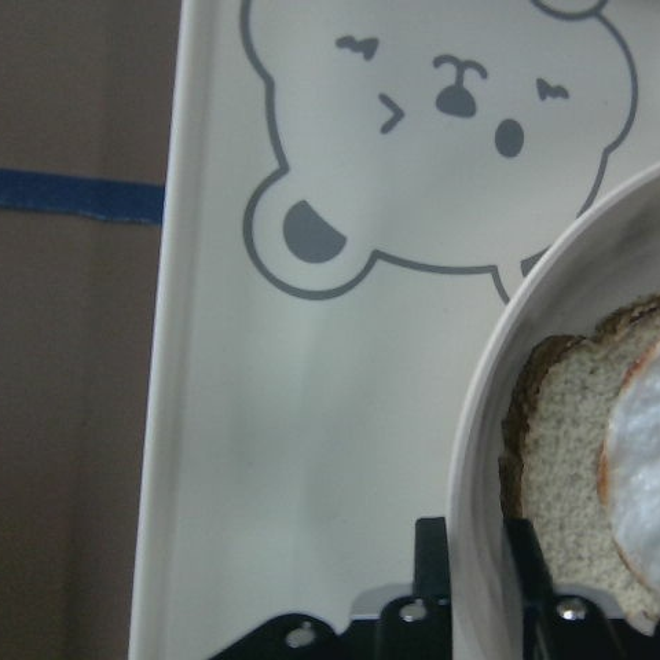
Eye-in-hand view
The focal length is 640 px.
Left or right: which way must the jaws travel to line up with the bread near <565, 392>?
Answer:
Right.
Up or down in the image to point at the bread near <565, 392>?
Answer:
Up.
How far does the TCP still need to travel forward to reach the level of the bread near <565, 392>? [meters]
Answer:
Approximately 0.02 m.
